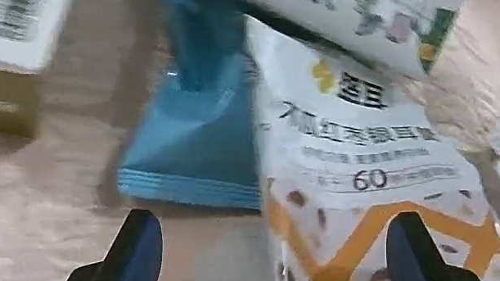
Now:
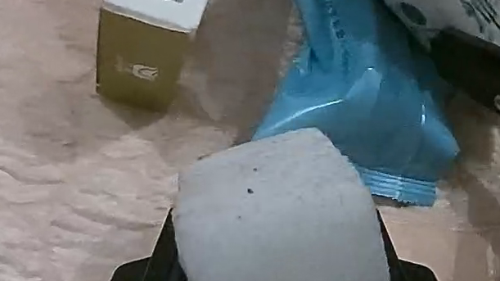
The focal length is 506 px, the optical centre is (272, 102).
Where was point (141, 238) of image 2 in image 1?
[13, 264]
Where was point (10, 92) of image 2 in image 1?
out of view
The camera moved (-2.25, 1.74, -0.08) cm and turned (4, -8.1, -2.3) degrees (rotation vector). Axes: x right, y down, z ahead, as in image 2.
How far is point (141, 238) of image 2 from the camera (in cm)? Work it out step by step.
In image 1: (13, 264)
Lens distortion: too large to triangulate
Depth ≈ 14.5 cm
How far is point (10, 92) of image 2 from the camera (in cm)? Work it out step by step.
In image 1: out of view, so can't triangulate
Depth ≈ 15.6 cm
